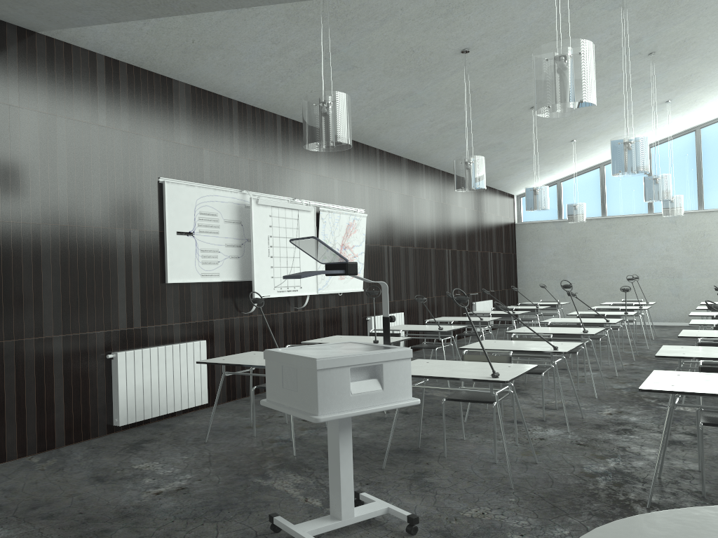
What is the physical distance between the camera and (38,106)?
15.9 feet

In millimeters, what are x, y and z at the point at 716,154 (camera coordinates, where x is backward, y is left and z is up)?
(-13726, -7886, 2531)

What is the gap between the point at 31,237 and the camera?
4.72 m

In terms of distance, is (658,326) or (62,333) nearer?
(62,333)

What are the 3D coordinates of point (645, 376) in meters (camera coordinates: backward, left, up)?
(-7.42, -3.42, -1.28)

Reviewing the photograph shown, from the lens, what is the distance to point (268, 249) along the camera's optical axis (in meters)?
6.81

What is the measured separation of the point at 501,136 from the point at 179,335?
6966 mm

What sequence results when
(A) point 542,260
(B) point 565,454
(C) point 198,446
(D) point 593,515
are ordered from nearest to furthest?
(D) point 593,515
(B) point 565,454
(C) point 198,446
(A) point 542,260

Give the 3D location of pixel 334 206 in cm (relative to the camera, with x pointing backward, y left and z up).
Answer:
(-842, 34, 85)

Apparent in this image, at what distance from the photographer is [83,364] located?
5.07 meters

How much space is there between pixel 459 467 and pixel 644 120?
410 inches

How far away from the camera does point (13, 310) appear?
4585mm

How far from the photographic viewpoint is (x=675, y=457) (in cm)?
423

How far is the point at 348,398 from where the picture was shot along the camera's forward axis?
286 centimetres

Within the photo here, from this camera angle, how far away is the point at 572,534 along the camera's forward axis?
3.06 metres

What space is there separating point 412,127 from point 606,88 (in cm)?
328

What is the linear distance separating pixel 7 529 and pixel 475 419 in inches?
143

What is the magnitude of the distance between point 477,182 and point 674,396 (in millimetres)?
3975

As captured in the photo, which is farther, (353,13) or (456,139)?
(456,139)

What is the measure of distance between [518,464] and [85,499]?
2.75 metres

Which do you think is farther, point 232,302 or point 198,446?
point 232,302

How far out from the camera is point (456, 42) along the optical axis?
22.8 ft

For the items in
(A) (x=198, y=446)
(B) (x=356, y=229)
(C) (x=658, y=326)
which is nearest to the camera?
(A) (x=198, y=446)
